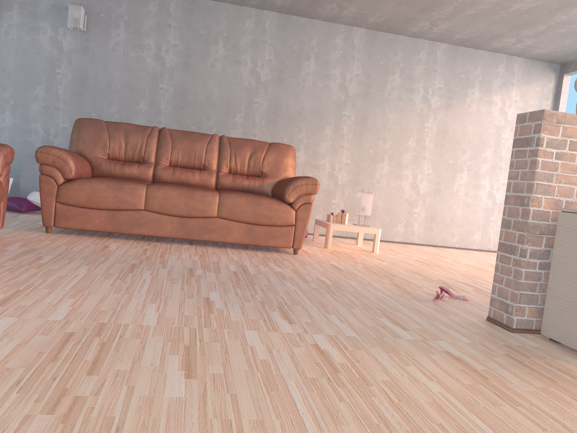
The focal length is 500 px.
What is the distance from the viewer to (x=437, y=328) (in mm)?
2293

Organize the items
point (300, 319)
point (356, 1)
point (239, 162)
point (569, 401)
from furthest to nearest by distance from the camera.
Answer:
point (356, 1) → point (239, 162) → point (300, 319) → point (569, 401)

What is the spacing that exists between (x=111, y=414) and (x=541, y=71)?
6.70m

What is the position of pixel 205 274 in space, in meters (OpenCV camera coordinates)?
(-0.48, 0.34, 2.91)

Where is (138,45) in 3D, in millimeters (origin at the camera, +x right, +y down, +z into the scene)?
(-1612, -1842, 5384)

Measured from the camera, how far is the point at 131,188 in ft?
12.5

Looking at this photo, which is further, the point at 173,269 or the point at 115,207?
the point at 115,207

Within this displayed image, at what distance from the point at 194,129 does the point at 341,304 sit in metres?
3.59

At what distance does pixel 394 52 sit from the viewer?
233 inches

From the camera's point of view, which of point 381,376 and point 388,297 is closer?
point 381,376

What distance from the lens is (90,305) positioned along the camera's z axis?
6.62ft

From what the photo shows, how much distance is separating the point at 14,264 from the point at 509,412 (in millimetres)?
2392

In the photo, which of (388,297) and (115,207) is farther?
(115,207)

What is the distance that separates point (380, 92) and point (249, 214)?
280 cm

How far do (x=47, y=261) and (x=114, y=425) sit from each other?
1.91 metres

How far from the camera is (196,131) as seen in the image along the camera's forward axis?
220 inches

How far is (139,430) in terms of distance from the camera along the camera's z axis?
1111 mm

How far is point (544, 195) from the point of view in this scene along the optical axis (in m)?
2.35

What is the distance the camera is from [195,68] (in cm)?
552

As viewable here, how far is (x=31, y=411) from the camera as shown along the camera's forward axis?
44.8 inches

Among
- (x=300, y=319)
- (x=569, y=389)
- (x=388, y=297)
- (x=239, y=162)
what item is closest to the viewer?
(x=569, y=389)

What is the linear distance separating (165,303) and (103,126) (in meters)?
2.81

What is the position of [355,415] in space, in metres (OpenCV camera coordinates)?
(0.17, 0.52, 1.31)
